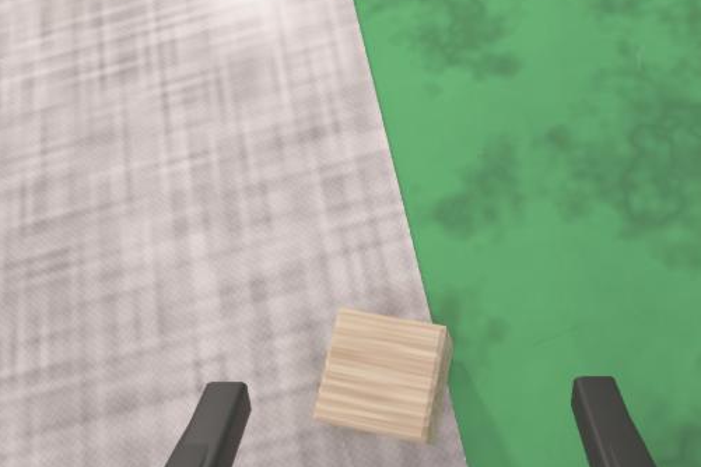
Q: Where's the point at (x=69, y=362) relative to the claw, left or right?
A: Left.
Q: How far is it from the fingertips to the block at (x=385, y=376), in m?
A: ~0.024 m.
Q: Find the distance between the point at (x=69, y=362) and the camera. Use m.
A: ~0.208 m.
